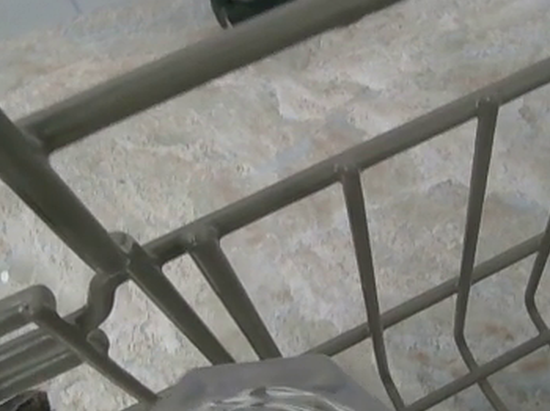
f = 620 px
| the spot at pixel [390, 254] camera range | 27.5cm. |
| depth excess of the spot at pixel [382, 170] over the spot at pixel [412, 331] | 4.9cm. |
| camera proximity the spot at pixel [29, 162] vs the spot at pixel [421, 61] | The spot at pixel [29, 162]. |
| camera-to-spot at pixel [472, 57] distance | 33.4cm. |
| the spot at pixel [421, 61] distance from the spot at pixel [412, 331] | 16.0cm. |
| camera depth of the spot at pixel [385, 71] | 33.9cm. |
